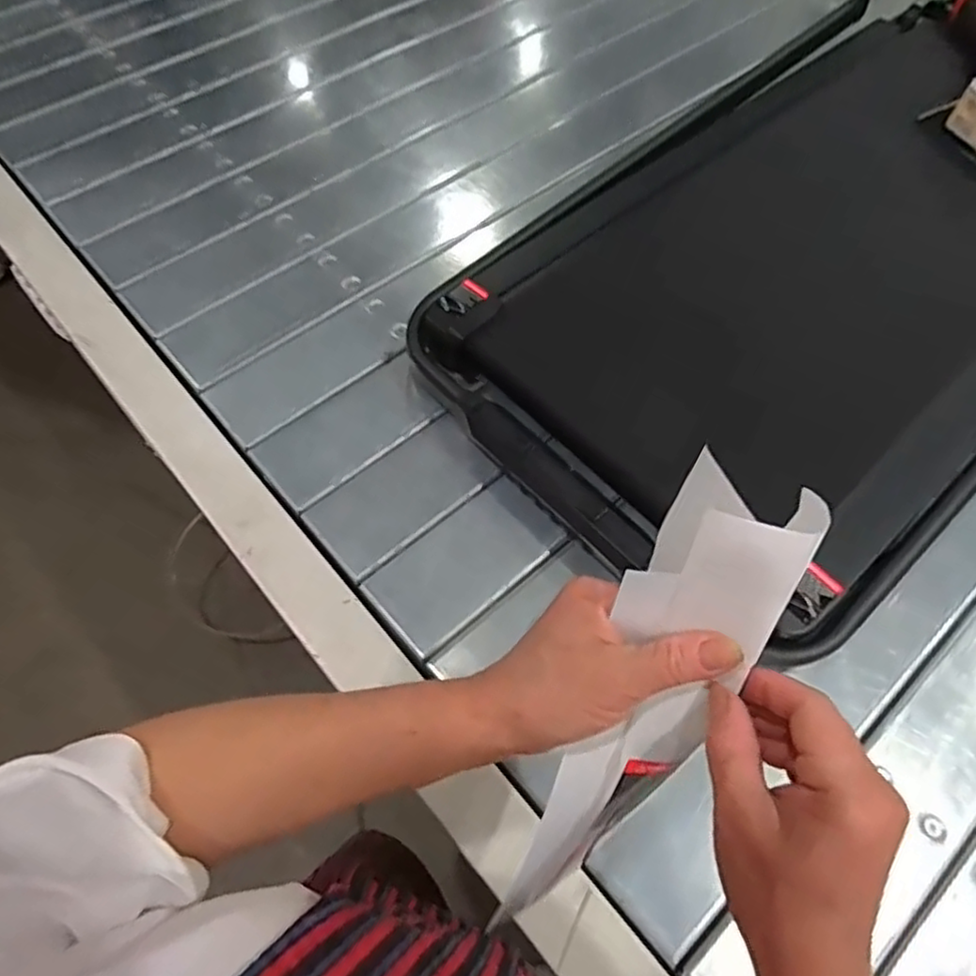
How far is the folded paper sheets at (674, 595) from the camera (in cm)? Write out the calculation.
Opposite edges: (733, 487), (490, 933)
Actual span ≈ 23.7 cm
Span in the image = √((733 − 490)² + (933 − 487)²) = 508 px
Focal length ≈ 680 px
Depth = focal length × actual span ÷ span in the image = 680 × 23.7 ÷ 508 = 31.7 cm
